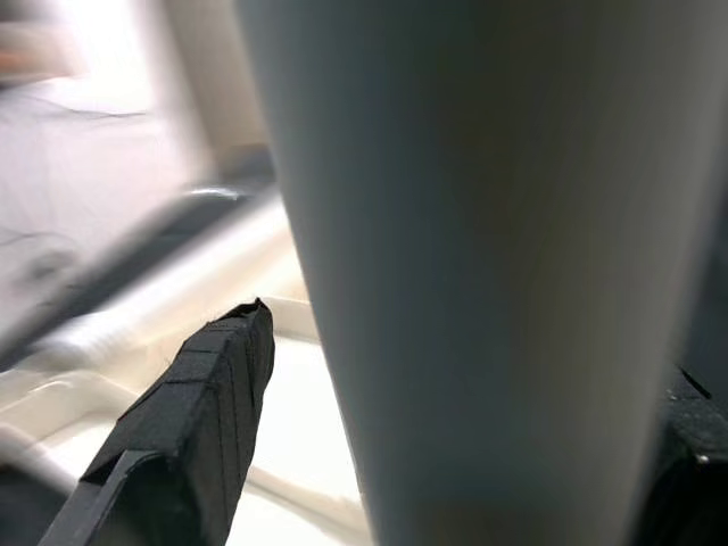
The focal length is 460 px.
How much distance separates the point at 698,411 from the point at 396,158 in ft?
0.178

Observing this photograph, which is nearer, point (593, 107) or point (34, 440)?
point (593, 107)

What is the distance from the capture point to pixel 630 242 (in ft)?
0.158

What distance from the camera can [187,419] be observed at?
0.063m

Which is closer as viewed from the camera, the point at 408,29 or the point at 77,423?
the point at 408,29

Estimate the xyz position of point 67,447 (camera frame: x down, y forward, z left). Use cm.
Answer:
(10.2, 25.7, 16.7)

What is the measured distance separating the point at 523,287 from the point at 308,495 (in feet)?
0.689

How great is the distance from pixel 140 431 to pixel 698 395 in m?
0.077

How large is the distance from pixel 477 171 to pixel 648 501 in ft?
0.173

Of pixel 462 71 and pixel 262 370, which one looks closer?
pixel 462 71

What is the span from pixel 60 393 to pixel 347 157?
305mm

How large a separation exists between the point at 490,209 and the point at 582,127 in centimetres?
1.1

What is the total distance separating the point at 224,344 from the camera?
78 mm

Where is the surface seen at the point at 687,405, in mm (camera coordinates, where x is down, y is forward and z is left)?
(19, 62, -44)

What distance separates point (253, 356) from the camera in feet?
0.284

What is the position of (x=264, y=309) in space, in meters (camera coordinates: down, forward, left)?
(0.010, 0.102, 0.022)

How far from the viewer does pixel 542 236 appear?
4.5 centimetres

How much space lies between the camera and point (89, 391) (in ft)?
0.916

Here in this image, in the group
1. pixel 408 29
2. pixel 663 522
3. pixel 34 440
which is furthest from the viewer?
pixel 34 440

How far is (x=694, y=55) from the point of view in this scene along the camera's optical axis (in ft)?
0.161

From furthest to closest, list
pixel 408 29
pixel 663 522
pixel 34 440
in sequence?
pixel 34 440
pixel 663 522
pixel 408 29

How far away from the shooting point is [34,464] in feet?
0.834

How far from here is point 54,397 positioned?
27.4 cm
